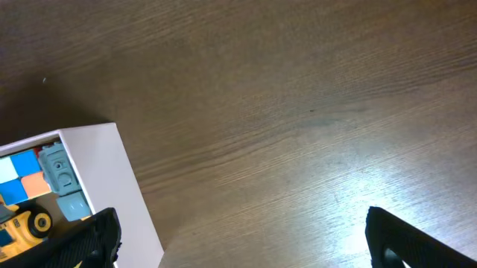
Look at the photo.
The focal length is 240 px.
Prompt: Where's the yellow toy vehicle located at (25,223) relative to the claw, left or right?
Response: left

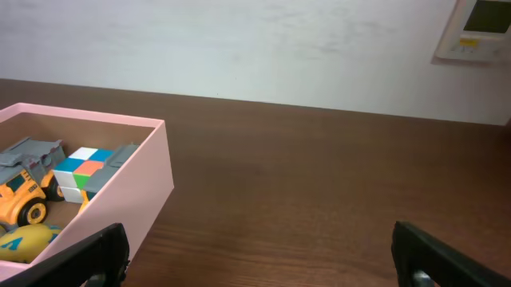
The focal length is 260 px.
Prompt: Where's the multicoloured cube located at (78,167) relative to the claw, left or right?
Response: left

